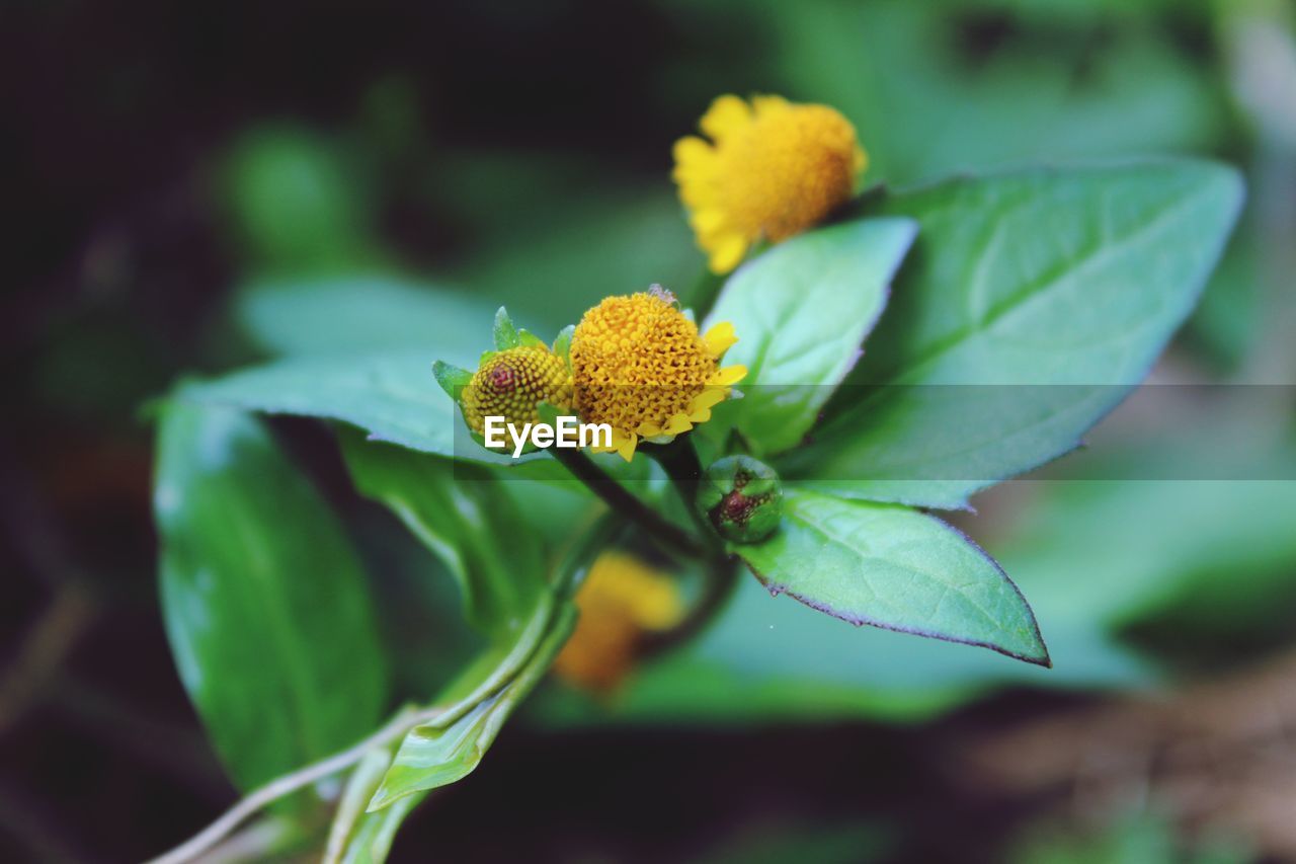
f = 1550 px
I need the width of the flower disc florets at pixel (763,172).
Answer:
0.4 inches
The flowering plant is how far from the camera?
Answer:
3.1 inches
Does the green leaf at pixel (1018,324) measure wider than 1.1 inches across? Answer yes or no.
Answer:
no
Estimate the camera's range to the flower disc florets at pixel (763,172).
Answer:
3.3 inches
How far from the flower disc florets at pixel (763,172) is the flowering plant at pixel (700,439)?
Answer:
0.6 inches
